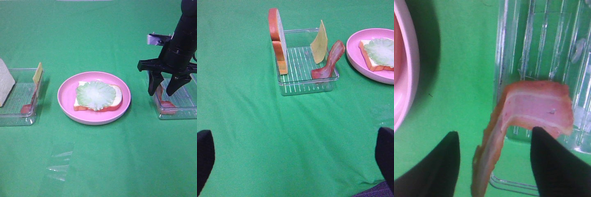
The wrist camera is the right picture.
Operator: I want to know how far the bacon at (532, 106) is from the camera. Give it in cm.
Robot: 19.9 centimeters
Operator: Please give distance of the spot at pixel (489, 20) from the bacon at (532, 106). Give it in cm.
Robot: 7.5 centimeters
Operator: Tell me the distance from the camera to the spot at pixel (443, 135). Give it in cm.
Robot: 23.5 centimeters
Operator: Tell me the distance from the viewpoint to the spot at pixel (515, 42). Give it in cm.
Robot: 19.6 centimeters
